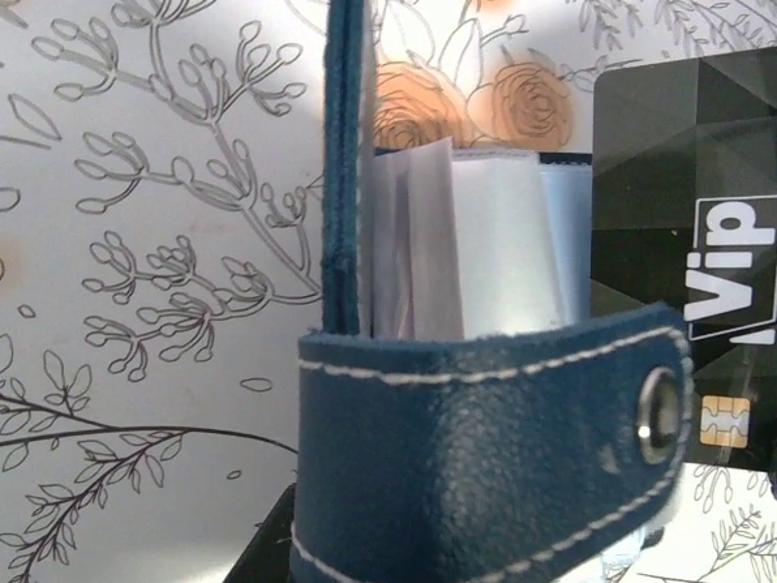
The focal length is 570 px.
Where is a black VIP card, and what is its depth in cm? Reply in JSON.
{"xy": [739, 136], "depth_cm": 11.2}
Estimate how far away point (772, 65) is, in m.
0.109
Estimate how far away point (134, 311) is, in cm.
11.5
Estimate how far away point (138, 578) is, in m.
0.113
